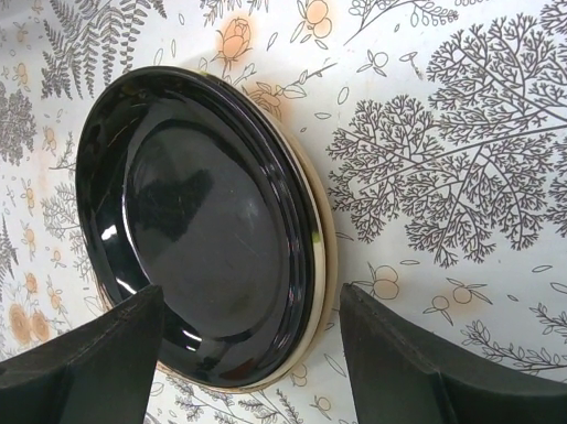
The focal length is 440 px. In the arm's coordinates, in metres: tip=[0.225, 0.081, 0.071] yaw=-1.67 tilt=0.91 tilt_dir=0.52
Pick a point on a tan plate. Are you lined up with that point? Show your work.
Tan plate: pixel (327, 246)
Where the gripper would land if it went straight down: (285, 280)
Gap right in the image ≈ 0.011 m
Gap up in the image ≈ 0.013 m
Image right, in the arm's axes = (cos(yaw), sin(yaw)) = (cos(-1.67), sin(-1.67)) = (-0.099, -0.995)
Image up, in the arm's axes = (-sin(yaw), cos(yaw)) = (0.995, -0.099)
Move = gap right × image right + gap up × image up = 0.011 × (-0.099, -0.995) + 0.013 × (0.995, -0.099) = (0.012, -0.012) m
Target = tip + move = (0.225, 0.081) + (0.012, -0.012) = (0.237, 0.069) m
Distance to move = √(0.012² + (-0.012)²) = 0.017 m
Lined up (within 0.02 m)? 0.017 < 0.02, so yes
